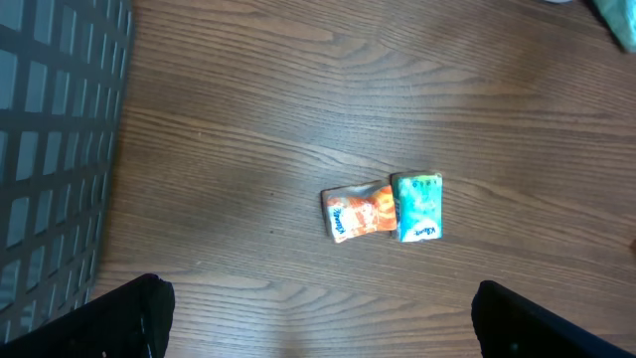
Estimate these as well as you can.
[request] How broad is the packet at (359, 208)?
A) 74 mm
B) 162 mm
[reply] A) 74 mm
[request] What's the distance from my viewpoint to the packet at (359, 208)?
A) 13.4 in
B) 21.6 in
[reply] A) 13.4 in
